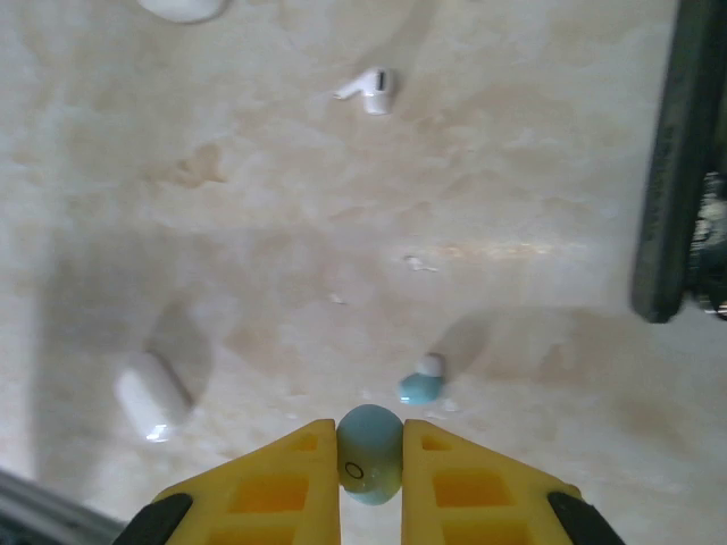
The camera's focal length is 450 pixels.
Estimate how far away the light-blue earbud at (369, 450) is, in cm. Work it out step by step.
Real size ≈ 1.9 cm
Edge pixels: (369, 404), (369, 504)
Size in pixels = 504 - 404 = 100 px
Distance from the camera = focal length × real size / size in pixels = 450 × 1.9 / 100 = 8.6 cm
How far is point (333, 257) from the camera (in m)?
0.25
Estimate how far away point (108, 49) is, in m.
0.32
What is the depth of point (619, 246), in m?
0.18
